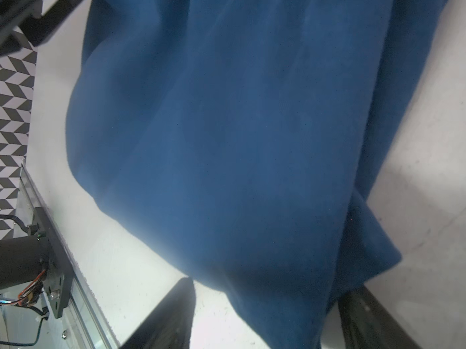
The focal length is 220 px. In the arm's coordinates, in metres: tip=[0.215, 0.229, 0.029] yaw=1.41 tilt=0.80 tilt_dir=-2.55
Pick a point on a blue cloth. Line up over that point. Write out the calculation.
Blue cloth: pixel (254, 57)
Where the gripper would land: (280, 265)
Error right in the picture ≈ 0.005 m, ignoring height (the point only appears left of the landing spot because of the viewpoint)
Error up in the picture ≈ 0.088 m
Picture right, in the arm's axes = (cos(yaw), sin(yaw)) = (cos(1.41), sin(1.41)) = (0.160, 0.987)
Picture up, in the arm's axes = (-sin(yaw), cos(yaw)) = (-0.987, 0.160)
Move = error right × picture right + error up × picture up = 0.005 × (0.160, 0.987) + 0.088 × (-0.987, 0.160) = (-0.086, 0.019) m
Target = tip + move = (0.215, 0.229) + (-0.086, 0.019) = (0.129, 0.248) m
Distance to move = √((-0.086)² + 0.019²) = 0.088 m
Lined up to begin with (within 0.02 m)? 0.088 ≥ 0.02, so no
